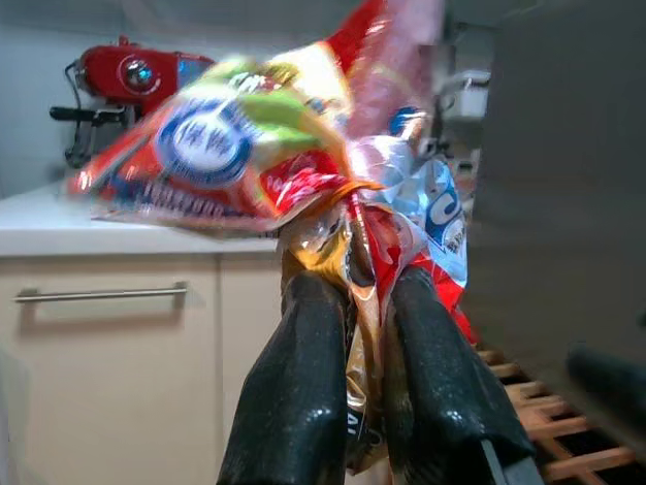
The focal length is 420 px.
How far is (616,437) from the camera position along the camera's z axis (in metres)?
0.407

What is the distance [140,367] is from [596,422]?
0.562 m

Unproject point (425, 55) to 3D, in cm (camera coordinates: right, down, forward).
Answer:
(2.9, -5.3, 11.9)

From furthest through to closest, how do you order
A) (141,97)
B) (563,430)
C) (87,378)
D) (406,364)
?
1. (141,97)
2. (87,378)
3. (563,430)
4. (406,364)

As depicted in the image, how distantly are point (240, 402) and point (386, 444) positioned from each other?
32 mm

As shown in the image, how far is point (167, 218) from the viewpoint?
0.089 metres

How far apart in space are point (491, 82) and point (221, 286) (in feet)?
1.515

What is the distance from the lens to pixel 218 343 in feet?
2.024

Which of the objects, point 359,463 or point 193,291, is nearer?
point 359,463

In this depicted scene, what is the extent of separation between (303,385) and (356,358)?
0.073 ft

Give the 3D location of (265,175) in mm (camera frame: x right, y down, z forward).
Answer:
(-13, -15, 93)

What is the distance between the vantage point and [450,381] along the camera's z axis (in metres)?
0.060

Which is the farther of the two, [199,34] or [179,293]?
[199,34]

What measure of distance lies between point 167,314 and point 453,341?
0.573 meters

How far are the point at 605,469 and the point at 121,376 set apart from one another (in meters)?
0.579

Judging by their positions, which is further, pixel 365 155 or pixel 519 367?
pixel 519 367

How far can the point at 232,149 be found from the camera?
0.287 feet

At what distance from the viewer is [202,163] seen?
8.6 cm

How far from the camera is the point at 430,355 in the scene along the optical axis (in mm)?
64

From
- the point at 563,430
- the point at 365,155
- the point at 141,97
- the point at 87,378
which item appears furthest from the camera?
the point at 141,97

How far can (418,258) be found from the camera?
0.340 ft

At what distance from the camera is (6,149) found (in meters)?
0.917

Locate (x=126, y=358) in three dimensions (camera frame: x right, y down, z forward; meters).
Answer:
(-0.272, 0.161, 0.581)
